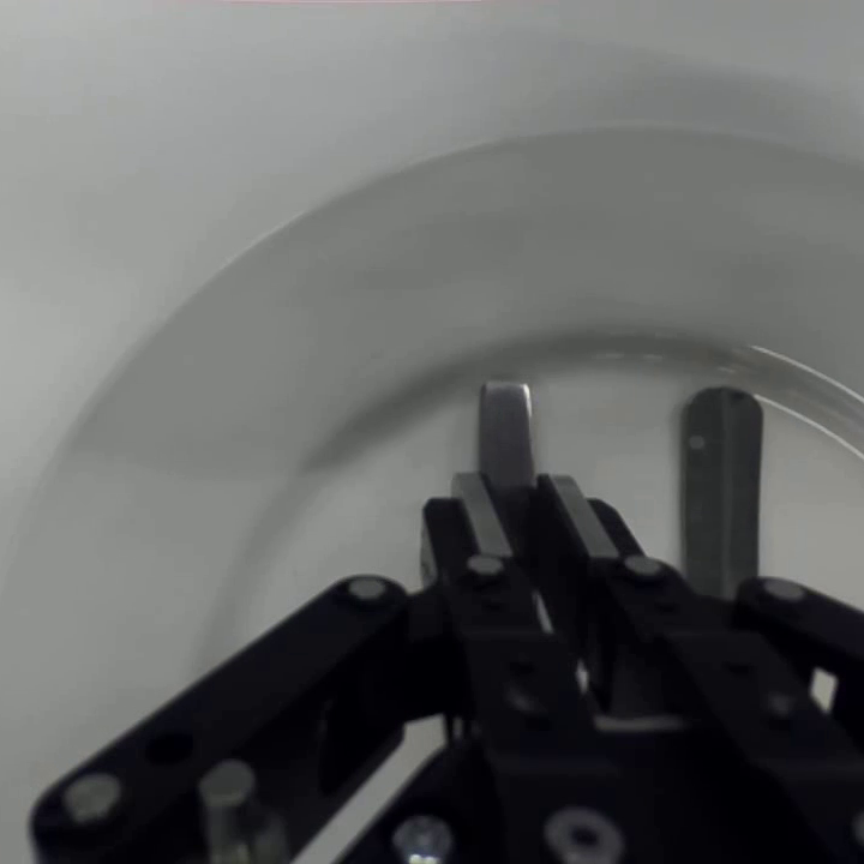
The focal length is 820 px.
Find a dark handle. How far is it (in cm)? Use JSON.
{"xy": [721, 493], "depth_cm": 17.1}
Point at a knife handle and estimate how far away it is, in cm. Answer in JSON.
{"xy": [505, 431], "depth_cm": 17.2}
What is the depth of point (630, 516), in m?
0.174
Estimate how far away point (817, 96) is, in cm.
19.2
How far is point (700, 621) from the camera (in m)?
0.109
